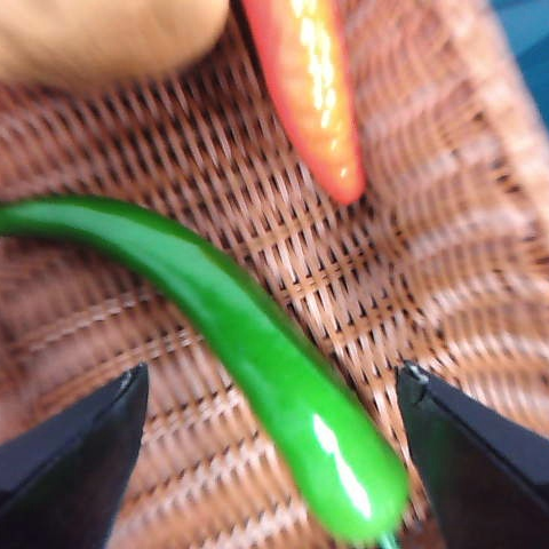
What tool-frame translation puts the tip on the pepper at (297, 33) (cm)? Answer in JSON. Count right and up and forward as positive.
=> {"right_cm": 0.7, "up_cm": 8.5, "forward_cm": 6.2}
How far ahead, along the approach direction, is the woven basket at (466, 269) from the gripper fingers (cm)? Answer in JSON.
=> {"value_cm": 5.0}
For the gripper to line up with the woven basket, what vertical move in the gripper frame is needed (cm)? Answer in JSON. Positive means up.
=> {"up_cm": 1.2}
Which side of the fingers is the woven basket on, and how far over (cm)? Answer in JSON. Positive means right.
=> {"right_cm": 6.4}
